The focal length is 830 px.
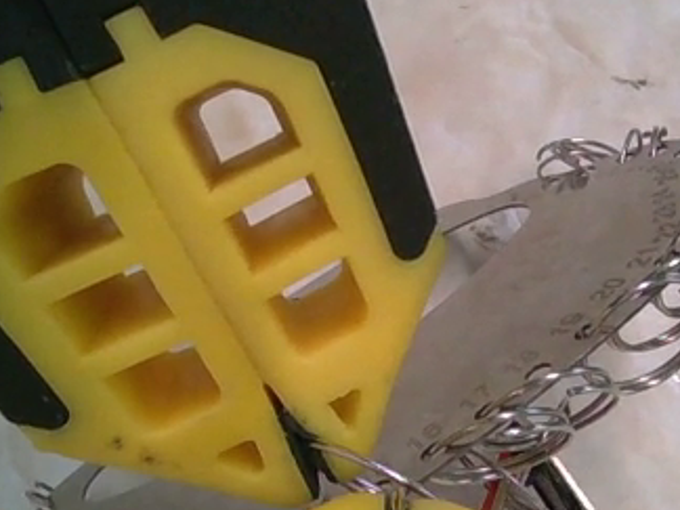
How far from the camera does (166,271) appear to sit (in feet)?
0.287

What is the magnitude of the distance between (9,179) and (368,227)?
3.7cm

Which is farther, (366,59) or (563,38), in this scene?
(563,38)

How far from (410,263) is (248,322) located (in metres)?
0.020

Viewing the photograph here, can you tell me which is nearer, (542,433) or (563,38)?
(542,433)

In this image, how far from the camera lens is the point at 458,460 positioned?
4.64 inches

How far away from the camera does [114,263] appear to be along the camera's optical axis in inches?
3.39

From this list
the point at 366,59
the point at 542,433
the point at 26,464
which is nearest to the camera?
the point at 366,59

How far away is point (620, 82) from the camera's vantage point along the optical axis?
9.23 inches

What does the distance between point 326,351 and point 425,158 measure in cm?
14.6

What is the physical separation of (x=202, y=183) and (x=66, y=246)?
17 mm

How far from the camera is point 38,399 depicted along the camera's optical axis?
0.092m

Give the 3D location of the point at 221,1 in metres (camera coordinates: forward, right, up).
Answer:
(0.077, -0.011, 0.023)

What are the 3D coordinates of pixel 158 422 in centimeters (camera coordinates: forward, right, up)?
(9.8, -2.1, -2.0)

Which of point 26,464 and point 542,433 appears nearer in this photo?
point 542,433

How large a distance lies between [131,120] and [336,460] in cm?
5.1

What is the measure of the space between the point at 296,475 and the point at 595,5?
196mm

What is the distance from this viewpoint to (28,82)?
7.7 centimetres

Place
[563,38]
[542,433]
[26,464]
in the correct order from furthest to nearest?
[563,38] > [26,464] > [542,433]

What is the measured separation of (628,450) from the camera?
190 millimetres

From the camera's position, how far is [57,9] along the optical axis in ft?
0.241

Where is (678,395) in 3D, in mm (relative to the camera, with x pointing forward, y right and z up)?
(193, 81, -34)

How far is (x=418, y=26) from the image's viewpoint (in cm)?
25.8
